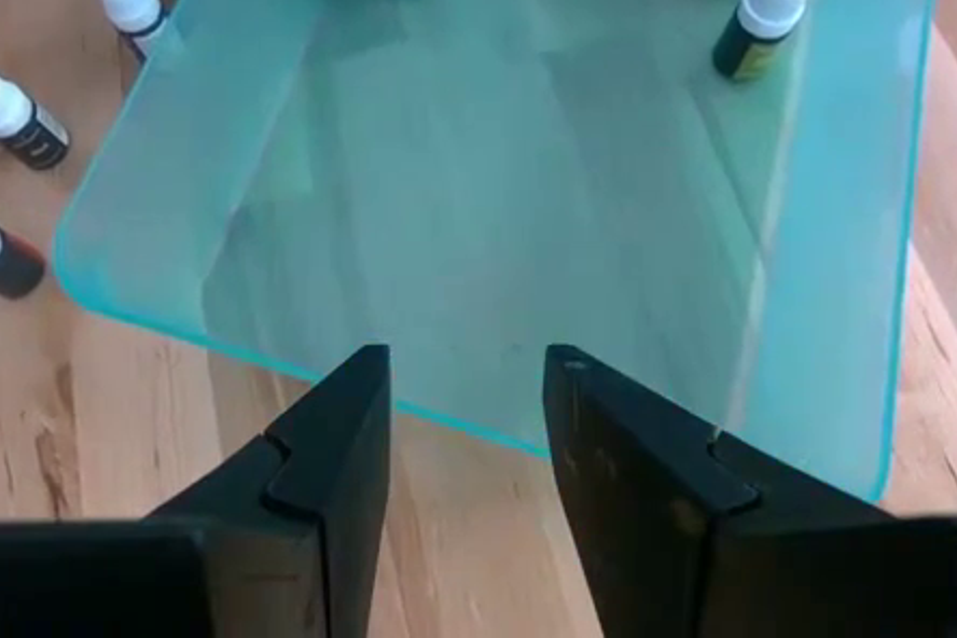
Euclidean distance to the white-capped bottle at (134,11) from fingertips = 18.7 centimetres.
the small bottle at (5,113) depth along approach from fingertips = 12.7 centimetres.
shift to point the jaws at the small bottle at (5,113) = Left 13.9 centimetres, then up 2.0 centimetres.
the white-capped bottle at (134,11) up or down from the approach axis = Up.
